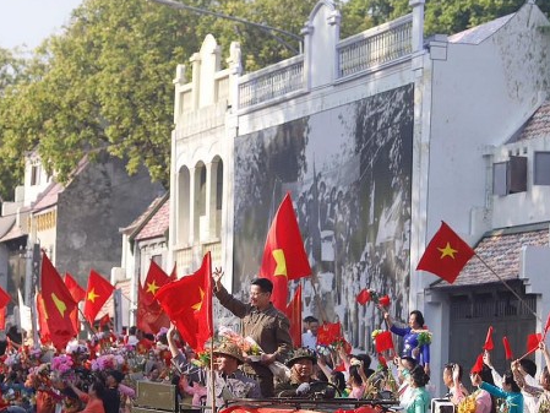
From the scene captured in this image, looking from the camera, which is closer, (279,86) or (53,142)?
(279,86)

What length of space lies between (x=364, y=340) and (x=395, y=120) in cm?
505

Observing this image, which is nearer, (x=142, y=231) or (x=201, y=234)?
(x=201, y=234)

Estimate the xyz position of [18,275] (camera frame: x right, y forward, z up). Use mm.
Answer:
(-10872, 74880, -2912)

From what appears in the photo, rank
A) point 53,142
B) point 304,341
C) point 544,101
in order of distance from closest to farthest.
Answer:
point 304,341 < point 544,101 < point 53,142

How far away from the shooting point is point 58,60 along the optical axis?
59.5m

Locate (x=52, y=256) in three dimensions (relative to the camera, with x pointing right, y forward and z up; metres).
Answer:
(-8.89, 70.36, -2.00)

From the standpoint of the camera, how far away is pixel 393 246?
123 ft

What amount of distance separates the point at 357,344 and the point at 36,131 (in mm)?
22528

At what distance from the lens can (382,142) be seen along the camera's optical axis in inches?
1500

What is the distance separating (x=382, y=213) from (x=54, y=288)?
25.1ft

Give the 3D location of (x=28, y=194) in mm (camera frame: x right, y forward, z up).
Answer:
(-10665, 76443, 532)

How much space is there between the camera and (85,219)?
69155 mm

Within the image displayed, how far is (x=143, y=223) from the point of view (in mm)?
62441

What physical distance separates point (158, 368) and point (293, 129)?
1710 cm

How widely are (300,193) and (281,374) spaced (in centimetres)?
2716

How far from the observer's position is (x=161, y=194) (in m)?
69.4

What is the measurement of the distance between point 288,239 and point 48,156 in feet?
121

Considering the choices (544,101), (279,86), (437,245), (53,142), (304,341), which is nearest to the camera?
(437,245)

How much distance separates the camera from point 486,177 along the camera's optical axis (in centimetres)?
3686

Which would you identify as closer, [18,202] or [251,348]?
[251,348]

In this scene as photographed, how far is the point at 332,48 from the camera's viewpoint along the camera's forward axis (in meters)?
41.4

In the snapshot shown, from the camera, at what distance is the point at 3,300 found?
40.6 meters
